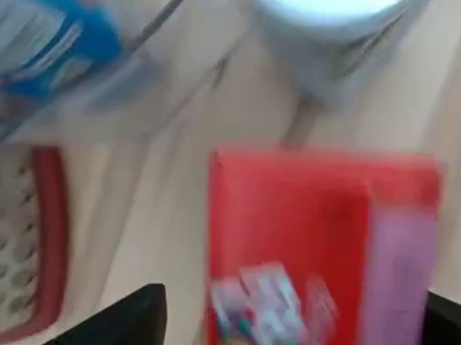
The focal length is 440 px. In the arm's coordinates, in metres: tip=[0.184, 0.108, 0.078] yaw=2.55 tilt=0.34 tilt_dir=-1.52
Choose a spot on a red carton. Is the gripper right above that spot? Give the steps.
Red carton: pixel (322, 302)
Going straight down, the gripper lands at: (283, 307)
Offset right in the image ≈ 0.010 m
Offset up in the image ≈ 0.009 m
Image right, in the arm's axes = (cos(yaw), sin(yaw)) = (cos(2.55), sin(2.55)) = (-0.830, 0.558)
Image up, in the arm's axes = (-sin(yaw), cos(yaw)) = (-0.558, -0.830)
Move = offset right × image right + offset up × image up = 0.010 × (-0.830, 0.558) + 0.009 × (-0.558, -0.830) = (-0.013, -0.002) m
Goal = tip + move = (0.184, 0.108) + (-0.013, -0.002) = (0.171, 0.106) m
Length of the move = √((-0.013)² + (-0.002)²) = 0.013 m
Lined up (within 0.02 m)? 0.013 < 0.02, so yes
